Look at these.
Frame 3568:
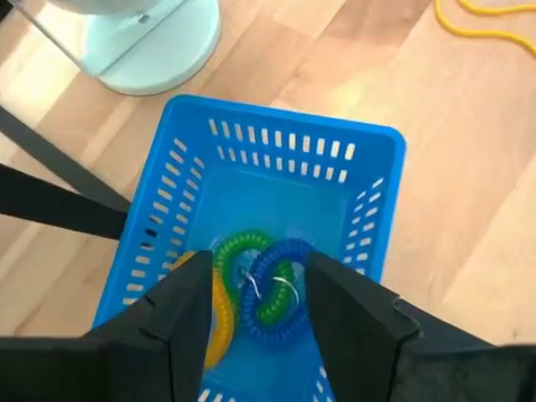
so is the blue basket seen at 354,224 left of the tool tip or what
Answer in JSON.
{"value": false}
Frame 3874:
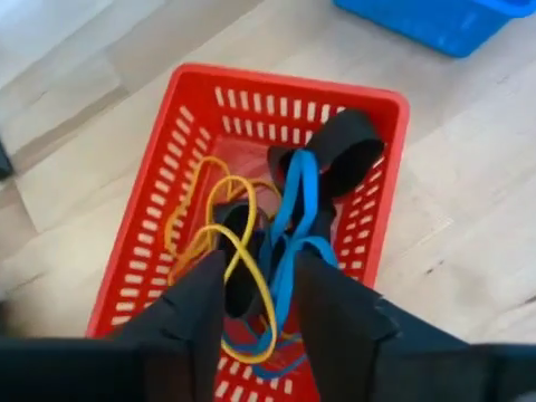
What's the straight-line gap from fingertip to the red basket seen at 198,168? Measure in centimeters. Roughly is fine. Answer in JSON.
{"value_cm": 12}
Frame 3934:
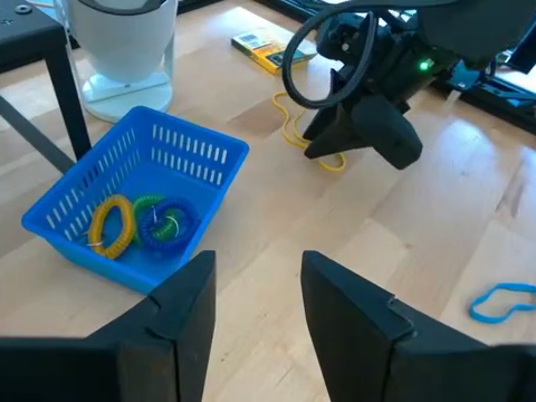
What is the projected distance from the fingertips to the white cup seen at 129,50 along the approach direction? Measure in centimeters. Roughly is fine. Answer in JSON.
{"value_cm": 27}
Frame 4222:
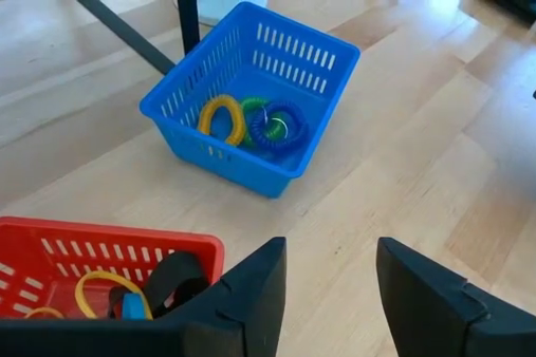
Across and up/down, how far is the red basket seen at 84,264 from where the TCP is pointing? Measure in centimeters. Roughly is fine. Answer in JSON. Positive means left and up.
{"left_cm": 13, "up_cm": -5}
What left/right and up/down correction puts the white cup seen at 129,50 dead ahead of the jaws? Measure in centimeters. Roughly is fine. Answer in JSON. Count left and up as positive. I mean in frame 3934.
{"left_cm": 10, "up_cm": 8}
